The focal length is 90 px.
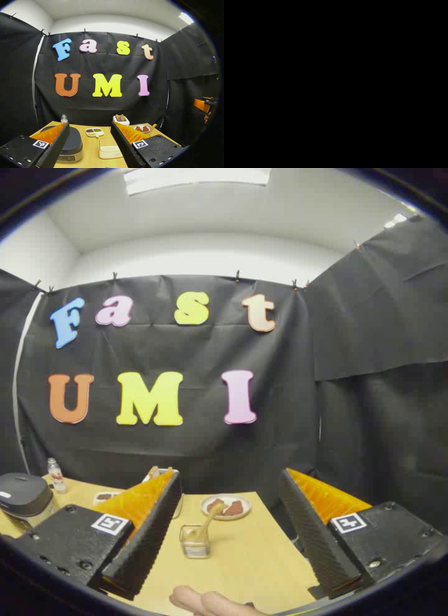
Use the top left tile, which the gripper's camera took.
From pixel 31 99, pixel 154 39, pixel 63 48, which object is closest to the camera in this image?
pixel 31 99

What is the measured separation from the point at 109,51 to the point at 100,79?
39.7 centimetres

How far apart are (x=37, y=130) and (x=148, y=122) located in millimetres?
1401

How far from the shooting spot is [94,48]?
0.95 metres

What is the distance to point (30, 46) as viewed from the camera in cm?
57.4

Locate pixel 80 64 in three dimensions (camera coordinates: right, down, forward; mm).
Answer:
(-348, -254, 898)

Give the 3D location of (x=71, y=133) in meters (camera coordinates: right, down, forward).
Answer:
(-0.214, 0.330, 0.382)

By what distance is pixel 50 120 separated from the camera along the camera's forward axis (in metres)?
0.76

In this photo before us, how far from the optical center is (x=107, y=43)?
3.194 ft

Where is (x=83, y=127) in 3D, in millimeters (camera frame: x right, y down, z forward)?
(-262, 499, 734)

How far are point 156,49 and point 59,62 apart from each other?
1.31 meters

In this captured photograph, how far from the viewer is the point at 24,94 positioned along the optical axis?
55.7 cm

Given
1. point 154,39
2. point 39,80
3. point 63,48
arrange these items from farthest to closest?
point 154,39 → point 63,48 → point 39,80

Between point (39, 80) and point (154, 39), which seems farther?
point (154, 39)

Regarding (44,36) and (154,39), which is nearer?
(44,36)

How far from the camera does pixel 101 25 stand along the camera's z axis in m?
1.07

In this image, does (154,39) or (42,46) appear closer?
(42,46)

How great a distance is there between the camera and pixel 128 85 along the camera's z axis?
98.5 centimetres

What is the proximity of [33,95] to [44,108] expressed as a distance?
239 mm

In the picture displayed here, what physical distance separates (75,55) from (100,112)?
792 millimetres

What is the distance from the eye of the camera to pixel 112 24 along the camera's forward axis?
110.0 cm

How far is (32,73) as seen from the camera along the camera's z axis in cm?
71.8

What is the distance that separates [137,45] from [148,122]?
3.705ft
